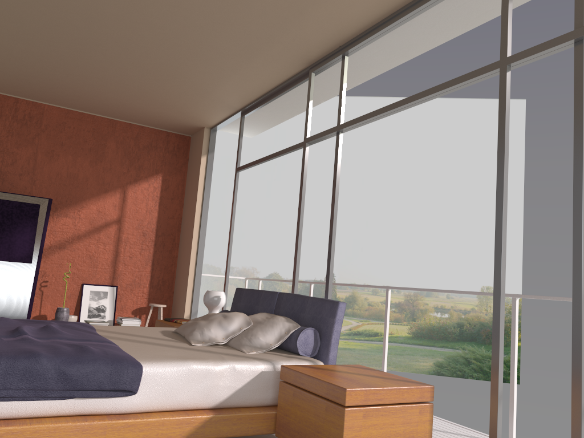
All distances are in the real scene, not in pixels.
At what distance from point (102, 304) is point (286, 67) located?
4090mm

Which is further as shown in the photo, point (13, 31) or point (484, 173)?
point (484, 173)

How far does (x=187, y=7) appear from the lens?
4060 mm

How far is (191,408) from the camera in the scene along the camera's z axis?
2.70m

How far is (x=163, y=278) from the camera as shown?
24.1 ft

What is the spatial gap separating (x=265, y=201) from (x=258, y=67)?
19448 millimetres

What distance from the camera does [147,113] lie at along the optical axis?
6.84 metres

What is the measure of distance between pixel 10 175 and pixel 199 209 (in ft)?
7.96

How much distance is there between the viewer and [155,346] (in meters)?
3.17

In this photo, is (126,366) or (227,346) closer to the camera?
(126,366)

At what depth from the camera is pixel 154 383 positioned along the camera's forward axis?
2602 mm

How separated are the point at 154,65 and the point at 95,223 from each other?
2.69 meters

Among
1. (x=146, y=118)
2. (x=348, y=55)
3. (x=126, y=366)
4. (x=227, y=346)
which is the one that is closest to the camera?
(x=126, y=366)

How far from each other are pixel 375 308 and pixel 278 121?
17538 millimetres

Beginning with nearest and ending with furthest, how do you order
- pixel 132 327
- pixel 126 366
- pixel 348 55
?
1. pixel 126 366
2. pixel 132 327
3. pixel 348 55

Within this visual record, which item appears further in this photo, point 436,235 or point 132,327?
point 436,235

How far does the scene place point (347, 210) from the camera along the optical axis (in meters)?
23.8

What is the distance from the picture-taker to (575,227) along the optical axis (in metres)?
2.48

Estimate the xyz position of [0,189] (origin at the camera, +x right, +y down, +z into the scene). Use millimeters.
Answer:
(-3688, -379, 6394)

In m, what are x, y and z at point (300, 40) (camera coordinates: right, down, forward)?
(0.08, -1.57, 4.46)

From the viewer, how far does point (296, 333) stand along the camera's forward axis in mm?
3328

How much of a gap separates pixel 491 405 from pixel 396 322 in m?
20.6

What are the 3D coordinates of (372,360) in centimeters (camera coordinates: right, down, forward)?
(359, 632, 2264)
